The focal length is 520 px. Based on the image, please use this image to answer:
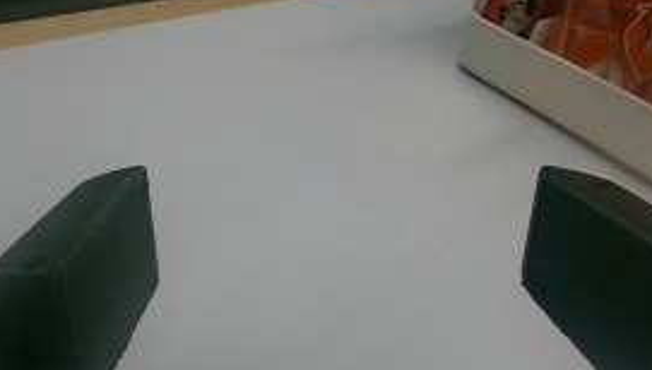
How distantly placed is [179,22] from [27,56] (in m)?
0.126

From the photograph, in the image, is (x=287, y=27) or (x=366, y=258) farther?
(x=287, y=27)

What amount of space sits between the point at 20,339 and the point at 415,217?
0.858 feet

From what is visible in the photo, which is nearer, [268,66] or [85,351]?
[85,351]

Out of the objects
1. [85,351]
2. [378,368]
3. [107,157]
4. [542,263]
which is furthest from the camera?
[107,157]

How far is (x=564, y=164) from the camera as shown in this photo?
389mm

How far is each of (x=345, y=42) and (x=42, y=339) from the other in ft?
1.432

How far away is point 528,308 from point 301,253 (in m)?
0.122

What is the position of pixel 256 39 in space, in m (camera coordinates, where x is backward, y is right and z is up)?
(-0.445, -0.059, 0.121)

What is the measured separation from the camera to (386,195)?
1.057 feet

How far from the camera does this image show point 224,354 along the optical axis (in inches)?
8.60

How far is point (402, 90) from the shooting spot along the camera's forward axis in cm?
42.8

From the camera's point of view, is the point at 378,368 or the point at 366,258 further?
the point at 366,258

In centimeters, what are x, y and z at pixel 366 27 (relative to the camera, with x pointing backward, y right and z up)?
(-50.9, 3.8, 14.9)

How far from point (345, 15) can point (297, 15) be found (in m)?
0.051

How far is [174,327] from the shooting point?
0.223 metres

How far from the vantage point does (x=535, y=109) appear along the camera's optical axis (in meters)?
0.431

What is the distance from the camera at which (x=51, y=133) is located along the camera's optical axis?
1.002ft

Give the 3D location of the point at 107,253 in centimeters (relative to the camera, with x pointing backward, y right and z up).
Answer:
(-8.1, -3.5, -1.1)

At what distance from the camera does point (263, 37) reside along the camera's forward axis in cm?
45.3

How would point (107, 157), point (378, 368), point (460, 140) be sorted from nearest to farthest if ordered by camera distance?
1. point (378, 368)
2. point (107, 157)
3. point (460, 140)

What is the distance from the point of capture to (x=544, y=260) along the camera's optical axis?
0.100m

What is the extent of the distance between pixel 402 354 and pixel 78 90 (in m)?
0.266
